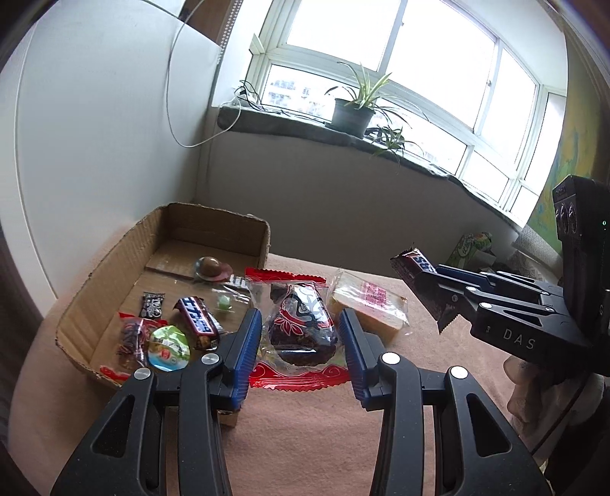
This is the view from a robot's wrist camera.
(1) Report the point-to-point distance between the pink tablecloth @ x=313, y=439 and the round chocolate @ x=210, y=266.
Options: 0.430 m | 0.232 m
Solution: 0.232 m
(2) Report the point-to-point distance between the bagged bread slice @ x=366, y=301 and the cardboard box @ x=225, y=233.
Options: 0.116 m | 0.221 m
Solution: 0.221 m
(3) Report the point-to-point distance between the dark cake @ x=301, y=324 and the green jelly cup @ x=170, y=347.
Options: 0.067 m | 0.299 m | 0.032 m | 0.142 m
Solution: 0.142 m
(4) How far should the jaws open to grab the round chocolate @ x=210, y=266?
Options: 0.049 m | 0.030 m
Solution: 0.030 m
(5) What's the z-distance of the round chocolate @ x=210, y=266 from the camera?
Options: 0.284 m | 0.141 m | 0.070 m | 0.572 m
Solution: 0.284 m
